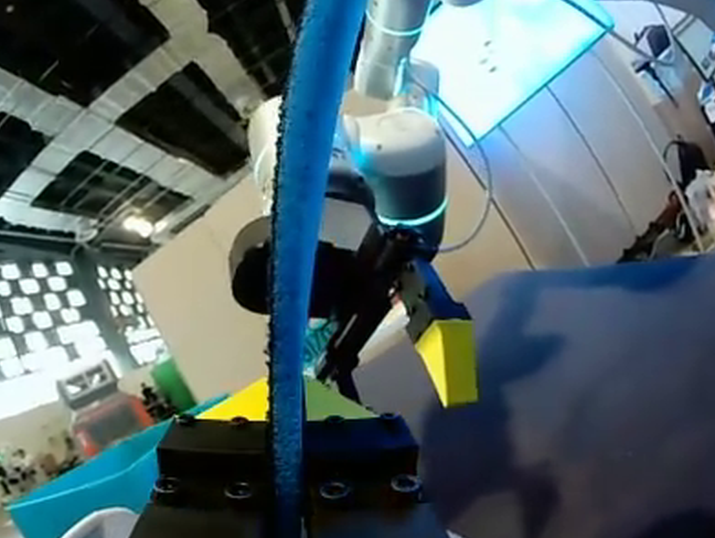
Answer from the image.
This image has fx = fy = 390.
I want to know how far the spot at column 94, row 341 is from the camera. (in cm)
Roughly 676.3 cm.
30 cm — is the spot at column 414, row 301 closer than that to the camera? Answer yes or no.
yes
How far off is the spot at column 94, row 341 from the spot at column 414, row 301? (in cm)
About 874.4 cm.
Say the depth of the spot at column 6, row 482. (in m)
3.943 m or so.
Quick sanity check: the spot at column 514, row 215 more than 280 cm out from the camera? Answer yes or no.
no
